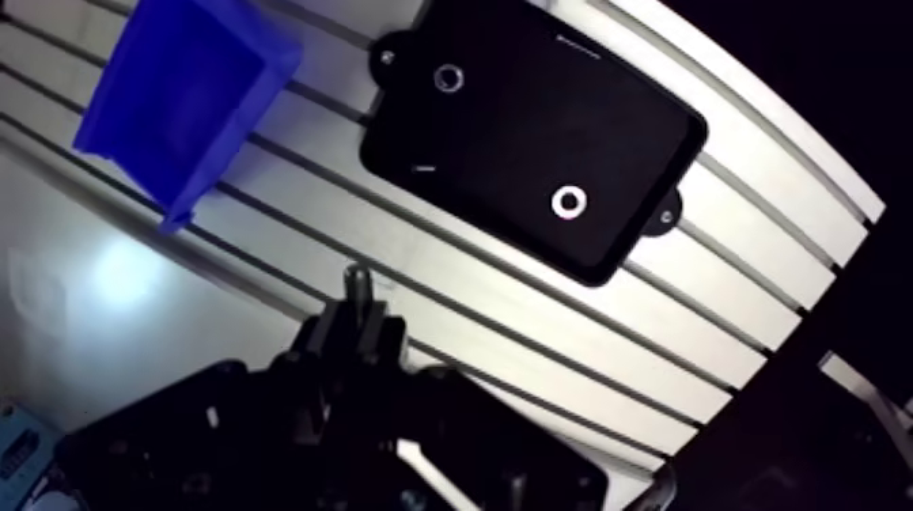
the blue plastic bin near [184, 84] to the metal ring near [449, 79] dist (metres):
0.205
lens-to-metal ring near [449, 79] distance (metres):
0.321
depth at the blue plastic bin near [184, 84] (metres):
0.343
